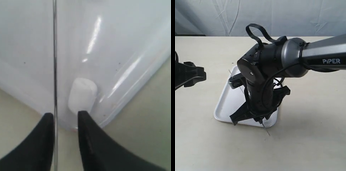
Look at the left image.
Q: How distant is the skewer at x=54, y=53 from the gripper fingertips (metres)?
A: about 0.058 m
